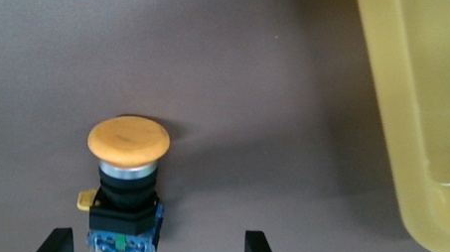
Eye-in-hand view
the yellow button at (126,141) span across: 37mm
